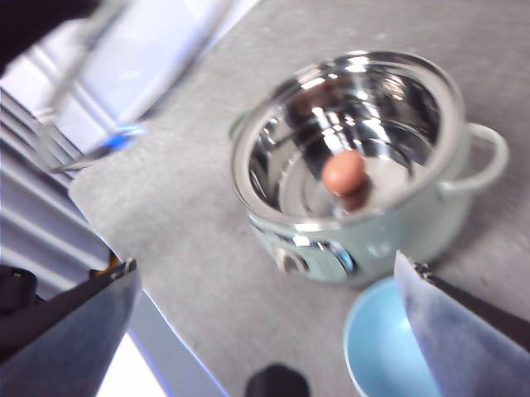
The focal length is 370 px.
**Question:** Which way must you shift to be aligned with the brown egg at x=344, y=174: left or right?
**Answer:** Right.

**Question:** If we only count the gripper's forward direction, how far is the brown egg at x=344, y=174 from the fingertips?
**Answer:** Approximately 0.275 meters.

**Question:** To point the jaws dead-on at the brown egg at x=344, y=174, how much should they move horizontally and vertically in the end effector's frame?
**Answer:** Right by 0.080 meters and down by 0.053 meters.

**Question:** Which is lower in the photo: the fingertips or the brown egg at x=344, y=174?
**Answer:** The fingertips.

